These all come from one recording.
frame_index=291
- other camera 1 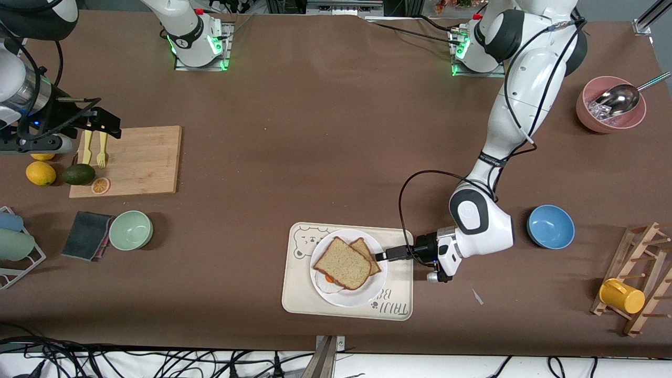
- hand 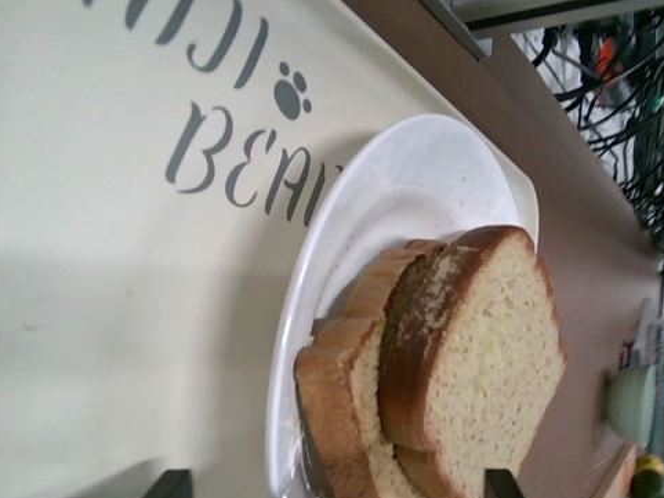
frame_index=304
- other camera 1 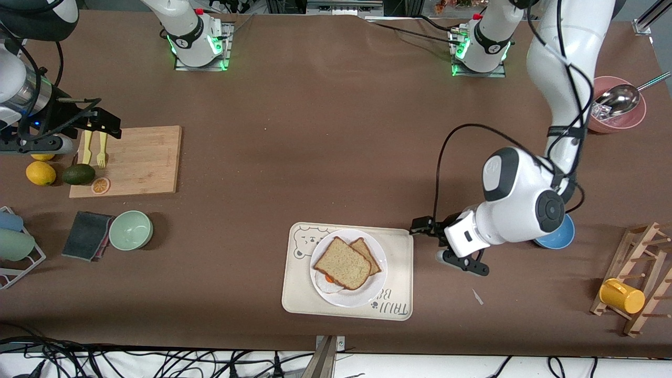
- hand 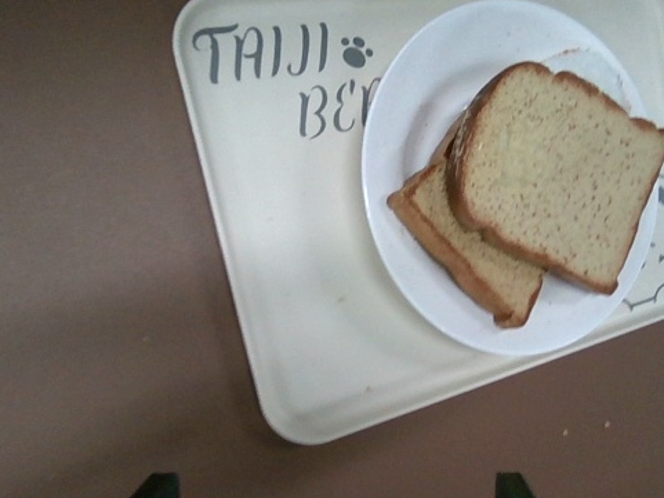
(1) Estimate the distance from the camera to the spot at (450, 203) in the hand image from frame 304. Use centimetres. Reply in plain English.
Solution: In camera coordinates, the spot at (450, 203) in the hand image from frame 304 has a depth of 31.1 cm.
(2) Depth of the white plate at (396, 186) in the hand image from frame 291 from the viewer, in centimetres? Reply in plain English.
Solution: The scene depth at the white plate at (396, 186) in the hand image from frame 291 is 22.9 cm.
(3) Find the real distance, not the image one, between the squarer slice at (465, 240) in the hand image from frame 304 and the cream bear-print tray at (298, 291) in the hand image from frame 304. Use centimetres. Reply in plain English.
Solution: As the crow flies, the squarer slice at (465, 240) in the hand image from frame 304 to the cream bear-print tray at (298, 291) in the hand image from frame 304 is 10.5 cm.
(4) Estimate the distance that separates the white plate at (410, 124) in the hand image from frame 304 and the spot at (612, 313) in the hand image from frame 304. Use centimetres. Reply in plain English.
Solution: The vector from the white plate at (410, 124) in the hand image from frame 304 to the spot at (612, 313) in the hand image from frame 304 has a length of 21.8 cm.
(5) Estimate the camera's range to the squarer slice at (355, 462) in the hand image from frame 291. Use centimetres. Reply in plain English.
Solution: The squarer slice at (355, 462) in the hand image from frame 291 sits 17.3 cm from the camera.
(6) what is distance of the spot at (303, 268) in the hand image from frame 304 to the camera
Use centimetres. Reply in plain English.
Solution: The distance between the lens and the spot at (303, 268) in the hand image from frame 304 is 32.7 cm.
